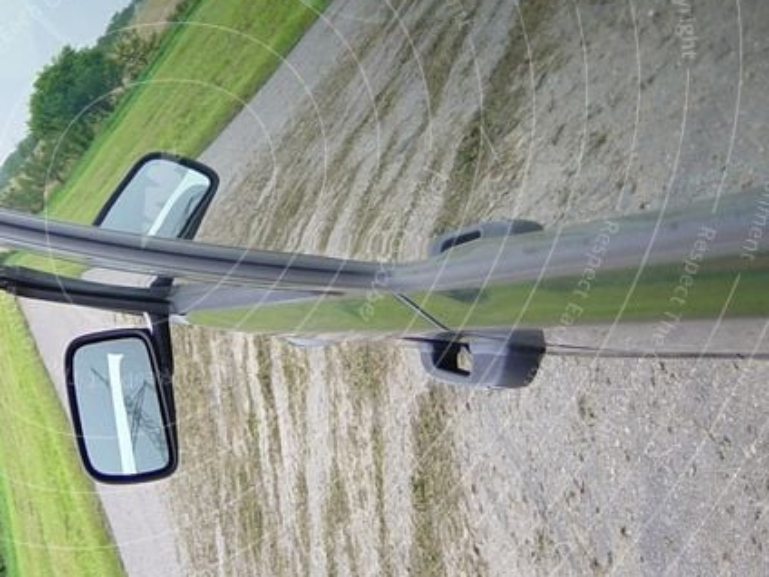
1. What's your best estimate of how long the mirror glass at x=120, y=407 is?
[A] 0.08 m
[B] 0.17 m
B
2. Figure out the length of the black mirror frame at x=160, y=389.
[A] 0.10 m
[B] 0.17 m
B
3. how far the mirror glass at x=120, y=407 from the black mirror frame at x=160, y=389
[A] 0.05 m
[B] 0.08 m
A
